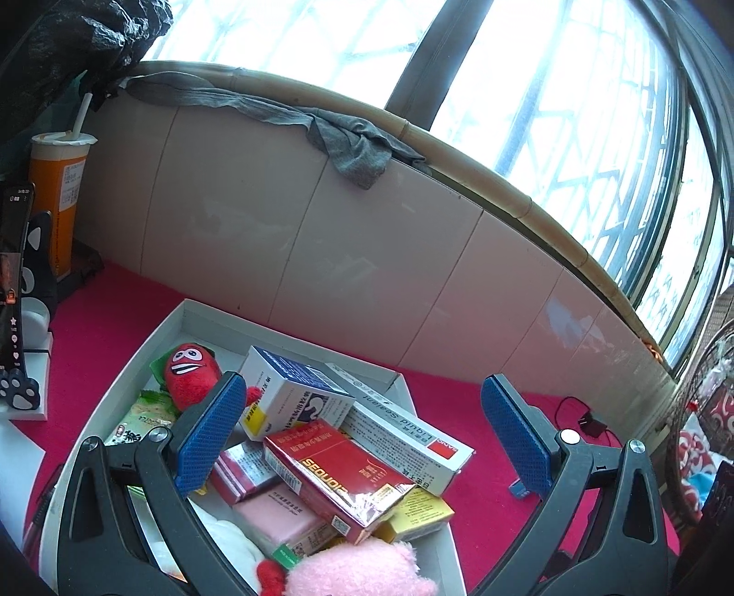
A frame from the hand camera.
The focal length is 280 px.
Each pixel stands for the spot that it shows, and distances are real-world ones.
I'm wondering how far the spot at pixel (254, 312) is from the spot at pixel (264, 412). Round it. Say it as you would aloud.
Answer: Twenty-one centimetres
I'm wondering how far the spot at pixel (375, 242) is from the spot at pixel (415, 136). Round it. Say it as you would aloud.
Answer: Fourteen centimetres
I'm wondering how far the spot at pixel (206, 217) is from the spot at pixel (292, 306). Round it. Say it as you would aloud.
Answer: Fifteen centimetres
What is the distance between the camera and the spot at pixel (378, 204)? Round it. Say it as you would aloud.
Answer: Thirty-one centimetres
what depth is the spot at pixel (415, 136) at
Round it. Say it as you would aloud.
Answer: Thirty centimetres
Which of the spot at pixel (292, 306) and the spot at pixel (206, 217) is the camera farther from?
Answer: The spot at pixel (292, 306)
Quick one: depth of the spot at pixel (375, 242)? Round it. Say it as you would aloud.
Answer: Thirty-three centimetres
In terms of distance to the camera, which is greater: the spot at pixel (254, 312) or the spot at pixel (264, 412)?
Answer: The spot at pixel (254, 312)
